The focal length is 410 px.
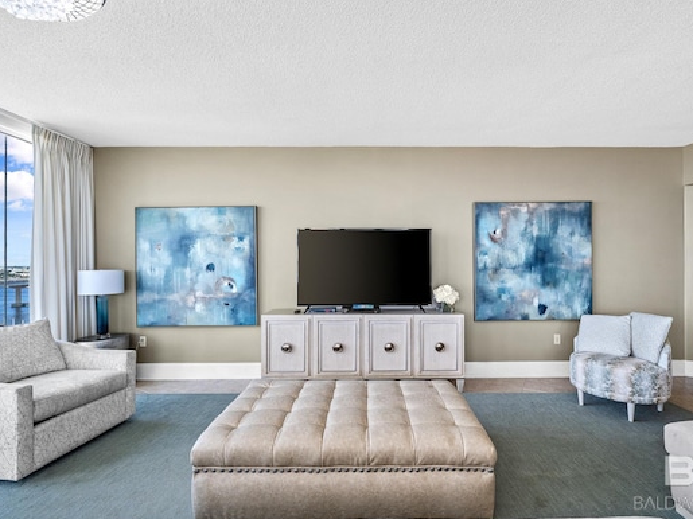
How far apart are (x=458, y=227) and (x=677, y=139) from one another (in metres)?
2.42

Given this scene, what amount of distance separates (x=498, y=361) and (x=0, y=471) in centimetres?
421

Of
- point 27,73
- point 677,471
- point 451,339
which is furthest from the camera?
point 451,339

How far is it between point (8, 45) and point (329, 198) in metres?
2.80

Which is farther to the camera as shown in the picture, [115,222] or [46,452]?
[115,222]

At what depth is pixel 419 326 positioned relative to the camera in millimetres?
4082

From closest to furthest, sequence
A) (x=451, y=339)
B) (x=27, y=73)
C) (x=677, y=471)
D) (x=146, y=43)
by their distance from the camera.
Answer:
(x=677, y=471), (x=146, y=43), (x=27, y=73), (x=451, y=339)

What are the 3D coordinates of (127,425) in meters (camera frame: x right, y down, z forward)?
(-1.73, 1.31, 3.36)

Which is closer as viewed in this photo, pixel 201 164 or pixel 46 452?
pixel 46 452

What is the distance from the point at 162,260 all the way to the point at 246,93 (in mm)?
2334

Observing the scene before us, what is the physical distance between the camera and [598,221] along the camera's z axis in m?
4.45

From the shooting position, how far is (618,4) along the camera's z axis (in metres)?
1.95

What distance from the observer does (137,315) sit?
15.3ft

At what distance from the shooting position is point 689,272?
435cm

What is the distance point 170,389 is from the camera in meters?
4.31

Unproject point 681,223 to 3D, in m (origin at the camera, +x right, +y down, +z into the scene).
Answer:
(3.76, -0.40, 4.40)

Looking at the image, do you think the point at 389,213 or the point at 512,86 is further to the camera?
the point at 389,213

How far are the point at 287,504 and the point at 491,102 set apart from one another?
3.08m

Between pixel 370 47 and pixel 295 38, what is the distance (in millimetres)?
441

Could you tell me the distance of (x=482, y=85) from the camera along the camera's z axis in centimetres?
290

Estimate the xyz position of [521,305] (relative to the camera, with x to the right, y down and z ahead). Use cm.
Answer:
(195, 51, 446)

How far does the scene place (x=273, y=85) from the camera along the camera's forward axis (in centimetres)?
299

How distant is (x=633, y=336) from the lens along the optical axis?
368 centimetres
